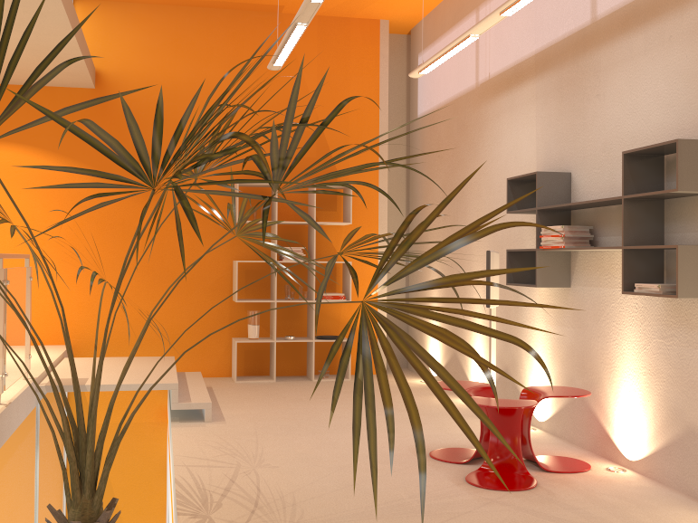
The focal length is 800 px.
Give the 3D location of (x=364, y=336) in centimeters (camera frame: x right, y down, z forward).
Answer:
(4, 22, 234)

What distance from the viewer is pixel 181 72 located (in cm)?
821

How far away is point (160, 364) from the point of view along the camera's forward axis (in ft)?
23.0

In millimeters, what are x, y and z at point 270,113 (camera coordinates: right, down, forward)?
(-833, -1564, 8425)

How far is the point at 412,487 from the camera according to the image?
14.4ft

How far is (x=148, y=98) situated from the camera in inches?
320

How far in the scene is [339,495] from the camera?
4221mm

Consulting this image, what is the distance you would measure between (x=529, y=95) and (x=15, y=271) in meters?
3.92

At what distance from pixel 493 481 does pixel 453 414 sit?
2651 millimetres

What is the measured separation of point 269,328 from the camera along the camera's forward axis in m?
8.43

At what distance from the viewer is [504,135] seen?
6620mm

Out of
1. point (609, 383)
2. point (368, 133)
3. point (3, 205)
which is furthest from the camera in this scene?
point (368, 133)

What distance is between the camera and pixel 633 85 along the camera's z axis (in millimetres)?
4848

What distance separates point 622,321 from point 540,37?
2.31 meters

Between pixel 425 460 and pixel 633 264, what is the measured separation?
2.85 metres

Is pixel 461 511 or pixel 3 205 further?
pixel 3 205

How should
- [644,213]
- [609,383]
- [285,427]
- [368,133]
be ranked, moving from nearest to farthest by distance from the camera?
[644,213]
[609,383]
[285,427]
[368,133]

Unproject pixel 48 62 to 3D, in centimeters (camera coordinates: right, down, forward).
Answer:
(-94, -62, 246)

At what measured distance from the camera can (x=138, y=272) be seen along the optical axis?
26.6ft

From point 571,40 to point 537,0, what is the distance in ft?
2.22

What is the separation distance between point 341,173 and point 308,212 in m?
5.69

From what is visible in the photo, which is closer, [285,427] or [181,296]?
[285,427]

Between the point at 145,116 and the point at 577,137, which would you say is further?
the point at 145,116
